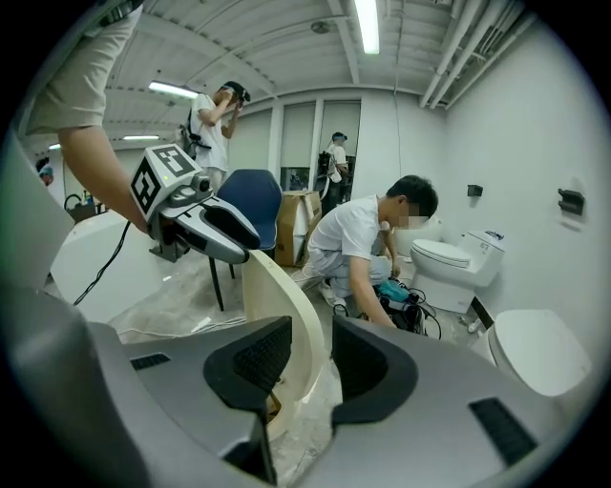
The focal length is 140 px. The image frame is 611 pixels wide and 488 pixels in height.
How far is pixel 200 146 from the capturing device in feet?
2.85

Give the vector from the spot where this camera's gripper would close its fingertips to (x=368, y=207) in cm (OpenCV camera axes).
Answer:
(28.6, -24.1, 54.4)

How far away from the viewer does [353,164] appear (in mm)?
2578

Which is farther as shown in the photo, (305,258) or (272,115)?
(272,115)

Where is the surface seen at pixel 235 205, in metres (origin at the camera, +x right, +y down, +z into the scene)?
(-0.540, -0.304, 0.978)

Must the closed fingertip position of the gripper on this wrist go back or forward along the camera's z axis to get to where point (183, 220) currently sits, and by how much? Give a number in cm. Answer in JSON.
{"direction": "forward", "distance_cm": 3.2}

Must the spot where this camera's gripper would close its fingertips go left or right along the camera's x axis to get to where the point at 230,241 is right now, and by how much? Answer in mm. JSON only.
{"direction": "left", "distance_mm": 90}

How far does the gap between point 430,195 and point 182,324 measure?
4.773ft

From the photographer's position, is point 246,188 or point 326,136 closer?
point 246,188

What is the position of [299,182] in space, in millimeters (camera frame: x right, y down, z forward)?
(-228, -1500, 3220)

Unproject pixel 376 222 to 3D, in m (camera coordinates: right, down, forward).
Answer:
(0.322, -0.116, 0.653)

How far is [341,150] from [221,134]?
1.95 metres

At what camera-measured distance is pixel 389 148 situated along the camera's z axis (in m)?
2.18

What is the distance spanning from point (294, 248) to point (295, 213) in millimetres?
305

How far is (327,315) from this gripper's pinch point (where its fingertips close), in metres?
0.89

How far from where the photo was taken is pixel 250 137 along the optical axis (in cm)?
311.7

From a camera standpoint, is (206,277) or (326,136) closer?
(206,277)

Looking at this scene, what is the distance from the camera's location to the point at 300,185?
323.2cm

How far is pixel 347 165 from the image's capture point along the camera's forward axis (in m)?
2.42

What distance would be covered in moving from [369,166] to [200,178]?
299.8 cm

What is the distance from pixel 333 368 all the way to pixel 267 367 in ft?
2.40

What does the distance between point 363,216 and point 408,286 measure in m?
1.12

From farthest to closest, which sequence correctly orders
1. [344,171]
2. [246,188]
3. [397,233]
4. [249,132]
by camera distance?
[249,132], [344,171], [397,233], [246,188]

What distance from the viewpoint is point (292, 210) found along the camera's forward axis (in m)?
1.13

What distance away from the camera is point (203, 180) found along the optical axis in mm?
167

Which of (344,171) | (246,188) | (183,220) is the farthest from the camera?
(344,171)

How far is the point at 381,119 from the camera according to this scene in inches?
80.12
